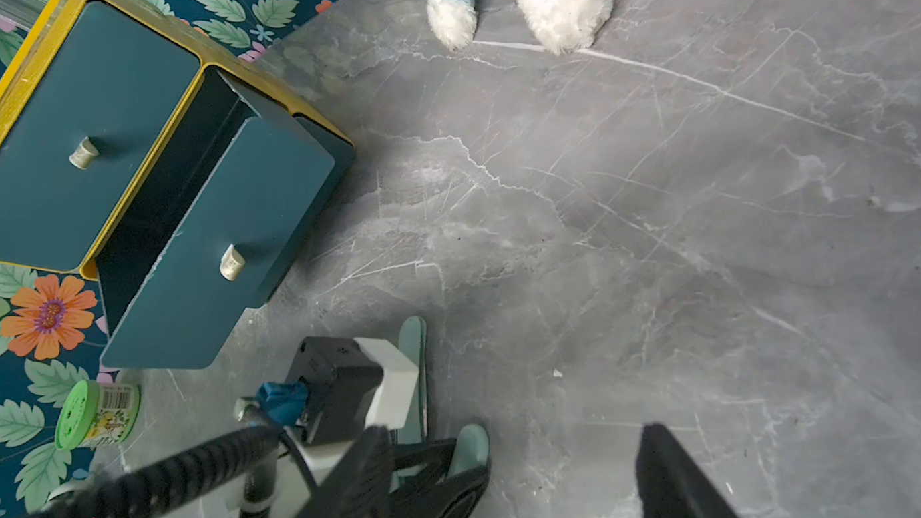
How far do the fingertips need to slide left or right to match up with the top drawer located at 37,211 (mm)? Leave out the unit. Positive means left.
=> 323
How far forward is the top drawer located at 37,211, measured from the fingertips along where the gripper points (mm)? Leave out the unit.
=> 207
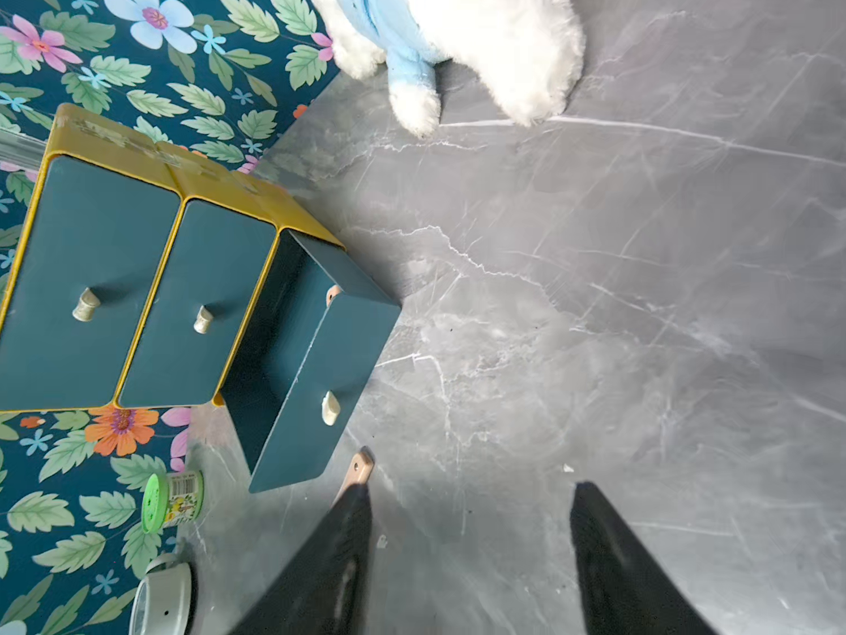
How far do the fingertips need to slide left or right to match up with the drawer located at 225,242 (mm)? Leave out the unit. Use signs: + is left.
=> 204
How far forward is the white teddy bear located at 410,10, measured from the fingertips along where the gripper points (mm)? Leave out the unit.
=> 274
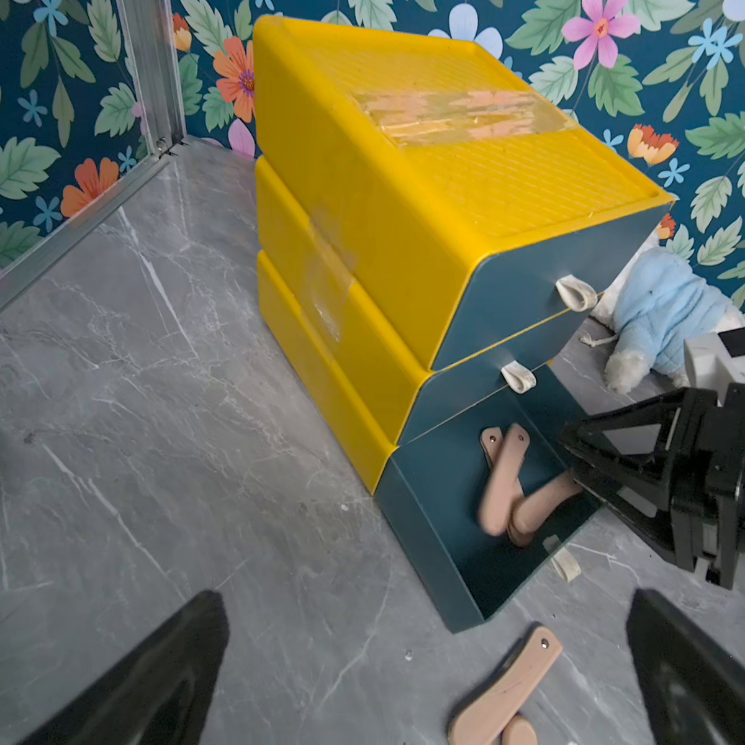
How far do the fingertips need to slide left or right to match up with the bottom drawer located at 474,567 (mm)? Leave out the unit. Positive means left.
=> -30
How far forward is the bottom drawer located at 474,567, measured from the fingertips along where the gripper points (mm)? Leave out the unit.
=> 161
